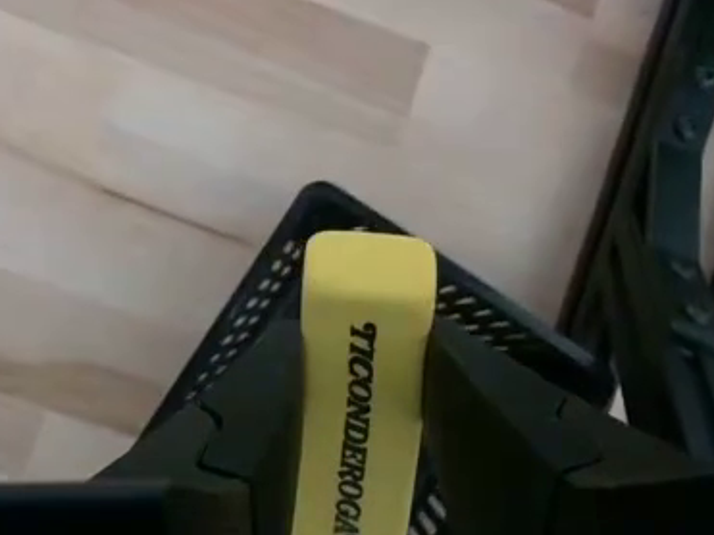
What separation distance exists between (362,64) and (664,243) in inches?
4.90

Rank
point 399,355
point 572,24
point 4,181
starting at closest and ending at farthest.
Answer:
point 399,355 → point 4,181 → point 572,24

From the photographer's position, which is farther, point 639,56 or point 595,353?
point 639,56

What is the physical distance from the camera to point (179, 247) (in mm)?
233

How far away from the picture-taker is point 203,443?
0.065 m

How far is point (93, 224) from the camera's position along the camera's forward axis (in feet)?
0.749

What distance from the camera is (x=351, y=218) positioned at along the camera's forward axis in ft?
0.615

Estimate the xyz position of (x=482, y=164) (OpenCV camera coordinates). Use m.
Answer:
(0.048, -0.041, 0.249)

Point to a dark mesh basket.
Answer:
(509, 331)

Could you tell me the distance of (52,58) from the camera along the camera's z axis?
224 mm

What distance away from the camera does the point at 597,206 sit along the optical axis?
0.256m

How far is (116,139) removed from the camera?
0.228 metres

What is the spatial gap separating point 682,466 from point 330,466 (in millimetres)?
56

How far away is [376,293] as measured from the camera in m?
0.097

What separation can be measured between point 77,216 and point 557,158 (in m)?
0.187

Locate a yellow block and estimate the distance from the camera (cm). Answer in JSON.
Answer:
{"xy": [355, 403], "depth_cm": 10.2}

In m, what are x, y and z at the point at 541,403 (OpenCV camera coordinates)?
(0.022, 0.016, 0.078)

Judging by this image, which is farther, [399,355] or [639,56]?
[639,56]

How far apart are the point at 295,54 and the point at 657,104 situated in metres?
0.136
